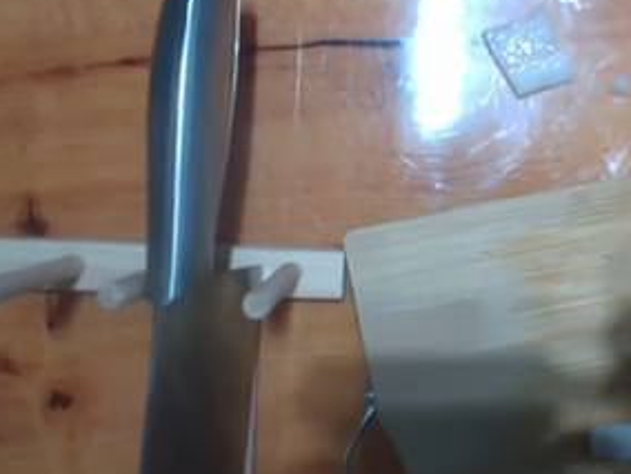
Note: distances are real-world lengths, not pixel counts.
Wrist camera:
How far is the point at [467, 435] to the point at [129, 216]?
Approximately 16.5 cm.
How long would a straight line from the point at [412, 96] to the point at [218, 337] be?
roughly 12.7 cm
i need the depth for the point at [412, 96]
Approximately 41.3 cm.
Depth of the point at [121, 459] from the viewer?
The point at [121, 459] sits about 43.0 cm away.
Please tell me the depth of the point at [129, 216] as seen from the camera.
Estimated at 42.5 cm.
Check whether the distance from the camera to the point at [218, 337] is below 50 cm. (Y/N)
Y
